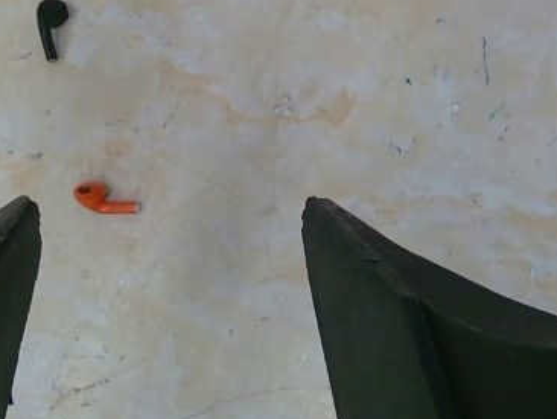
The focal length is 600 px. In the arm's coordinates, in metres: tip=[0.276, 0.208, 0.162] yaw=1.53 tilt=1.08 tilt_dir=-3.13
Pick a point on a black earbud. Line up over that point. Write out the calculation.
Black earbud: at (54, 11)
Going straight down, the gripper lands at: (207, 230)
Offset right in the image ≈ -0.080 m
Offset up in the image ≈ 0.111 m
Image right, in the arm's axes = (cos(yaw), sin(yaw)) = (cos(1.53), sin(1.53)) = (0.041, 0.999)
Image up, in the arm's axes = (-sin(yaw), cos(yaw)) = (-0.999, 0.041)
Move = offset right * image right + offset up * image up = -0.080 * (0.041, 0.999) + 0.111 * (-0.999, 0.041) = (-0.114, -0.075) m
Goal = tip + move = (0.276, 0.208) + (-0.114, -0.075) = (0.162, 0.133) m
Distance to move = sqrt((-0.114)^2 + (-0.075)^2) = 0.136 m
Already lined up (within 0.02 m)? 0.136 >= 0.02, so no
